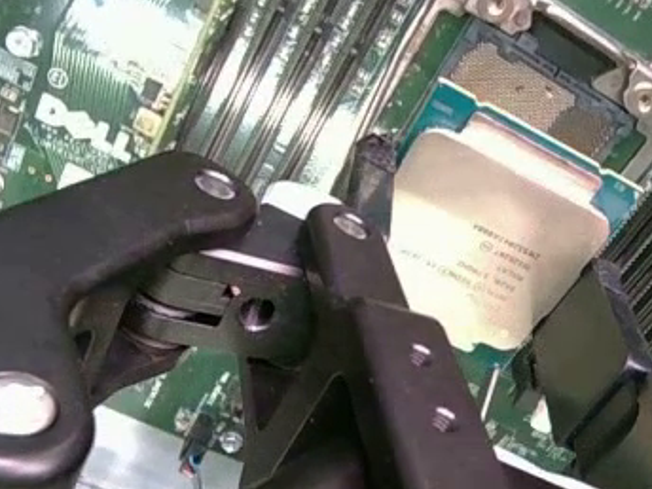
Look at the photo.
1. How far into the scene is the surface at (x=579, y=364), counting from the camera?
14 centimetres
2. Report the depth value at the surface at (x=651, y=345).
23 centimetres
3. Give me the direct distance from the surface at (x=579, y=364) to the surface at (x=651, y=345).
11 centimetres
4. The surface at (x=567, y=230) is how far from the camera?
14 centimetres
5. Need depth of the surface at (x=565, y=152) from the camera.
14 centimetres
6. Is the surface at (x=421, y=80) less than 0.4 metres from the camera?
yes
